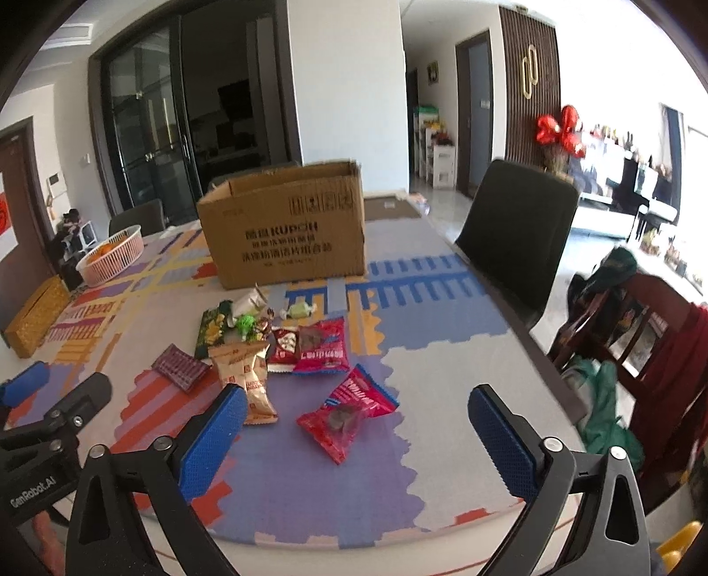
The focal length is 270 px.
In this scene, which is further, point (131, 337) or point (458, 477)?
point (131, 337)

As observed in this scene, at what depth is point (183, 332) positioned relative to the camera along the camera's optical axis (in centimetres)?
33.5

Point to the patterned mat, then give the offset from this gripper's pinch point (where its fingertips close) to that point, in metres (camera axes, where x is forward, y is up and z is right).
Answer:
(443, 377), offset (0.129, -0.036, 0.084)

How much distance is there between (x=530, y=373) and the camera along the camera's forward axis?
245 millimetres

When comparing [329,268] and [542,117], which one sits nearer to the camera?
[329,268]

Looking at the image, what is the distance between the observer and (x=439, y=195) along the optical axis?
3227mm

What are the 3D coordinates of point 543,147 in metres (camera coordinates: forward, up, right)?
(1.857, 1.527, 1.789)

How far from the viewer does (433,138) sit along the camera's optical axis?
10.530ft

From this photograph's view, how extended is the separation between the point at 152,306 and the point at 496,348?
1.799 feet

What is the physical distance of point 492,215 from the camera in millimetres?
751

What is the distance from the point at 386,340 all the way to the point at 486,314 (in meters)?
0.138

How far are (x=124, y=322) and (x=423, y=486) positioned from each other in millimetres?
530

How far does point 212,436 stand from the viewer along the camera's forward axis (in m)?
0.074

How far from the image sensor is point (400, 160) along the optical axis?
140.5cm

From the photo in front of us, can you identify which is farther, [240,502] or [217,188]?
[217,188]

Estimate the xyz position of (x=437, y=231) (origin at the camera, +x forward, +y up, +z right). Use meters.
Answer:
(0.522, 0.148, 0.161)

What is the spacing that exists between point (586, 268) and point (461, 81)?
8.819 feet

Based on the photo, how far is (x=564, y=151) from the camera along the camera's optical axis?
1.706 m
